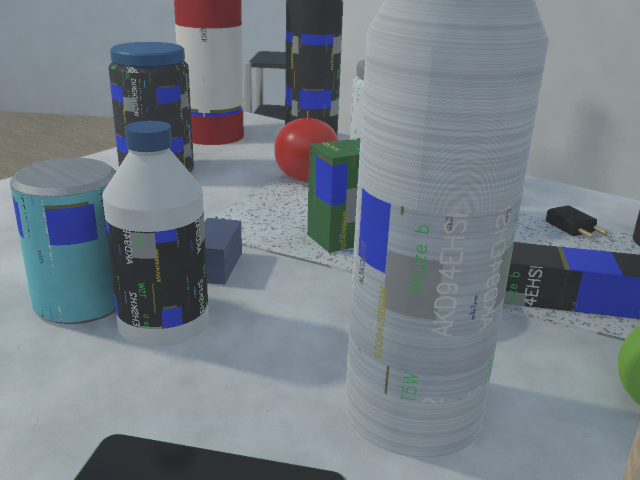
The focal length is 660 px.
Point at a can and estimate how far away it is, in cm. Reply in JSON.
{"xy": [65, 238], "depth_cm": 46.8}
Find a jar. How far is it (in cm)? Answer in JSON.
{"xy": [152, 93], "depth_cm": 72.6}
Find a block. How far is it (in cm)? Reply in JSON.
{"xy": [222, 248], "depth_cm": 55.2}
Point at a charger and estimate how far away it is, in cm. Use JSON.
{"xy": [573, 221], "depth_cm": 66.6}
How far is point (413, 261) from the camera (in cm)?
33.5
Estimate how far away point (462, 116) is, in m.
0.30
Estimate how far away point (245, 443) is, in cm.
39.3
